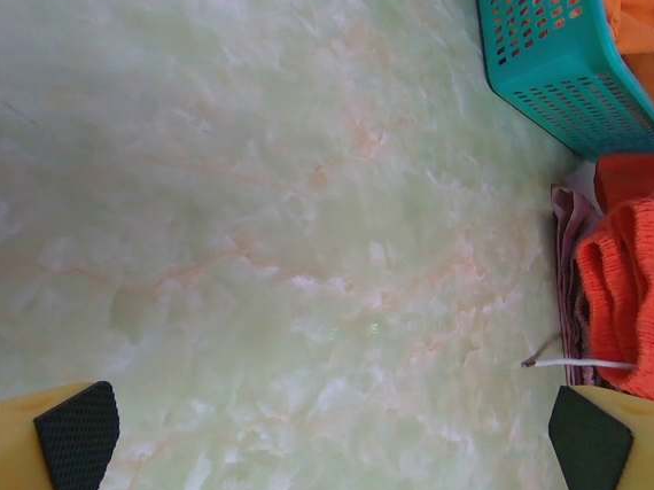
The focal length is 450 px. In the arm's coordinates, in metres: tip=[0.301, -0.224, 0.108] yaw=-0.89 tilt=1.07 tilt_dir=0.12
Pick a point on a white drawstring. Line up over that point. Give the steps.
White drawstring: pixel (579, 363)
Spot straight below the gripper: (150, 381)
Offset right in the picture ≈ 0.372 m
Offset up in the picture ≈ 0.024 m
Picture right, in the arm's axes = (cos(yaw), sin(yaw)) = (cos(-0.89), sin(-0.89)) = (0.629, -0.777)
Picture up, in the arm's axes = (-sin(yaw), cos(yaw)) = (0.777, 0.629)
Move = offset right * picture right + offset up * picture up = 0.372 * (0.629, -0.777) + 0.024 * (0.777, 0.629) = (0.253, -0.274) m
New position = tip + move = (0.301, -0.224) + (0.253, -0.274) = (0.554, -0.498) m
Distance to move = sqrt(0.253^2 + (-0.274)^2) = 0.373 m
Lined up already (within 0.02 m)? 0.373 >= 0.02, so no
